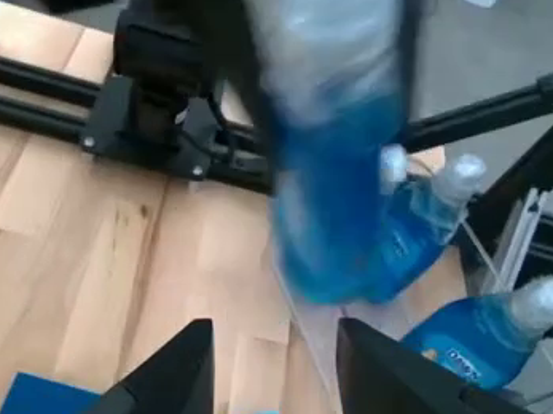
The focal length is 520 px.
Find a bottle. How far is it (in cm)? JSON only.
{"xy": [480, 336], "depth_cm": 37.6}
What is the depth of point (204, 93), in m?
0.465
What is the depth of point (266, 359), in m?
0.442
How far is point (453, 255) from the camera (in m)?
0.567
